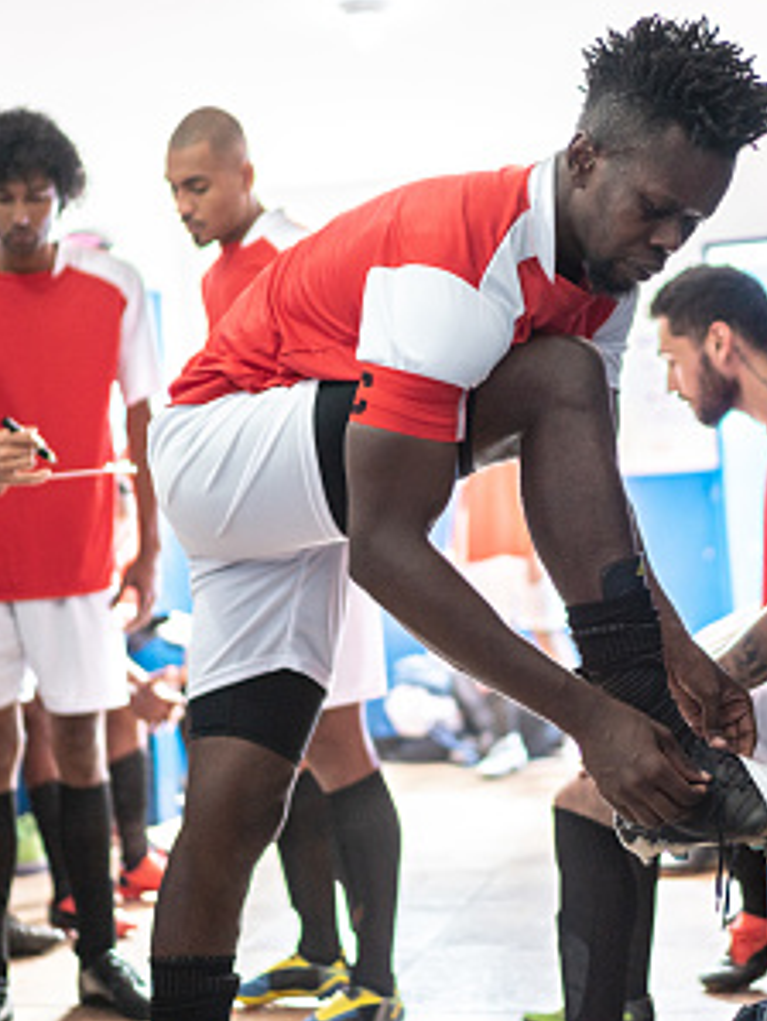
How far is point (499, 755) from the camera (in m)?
6.54
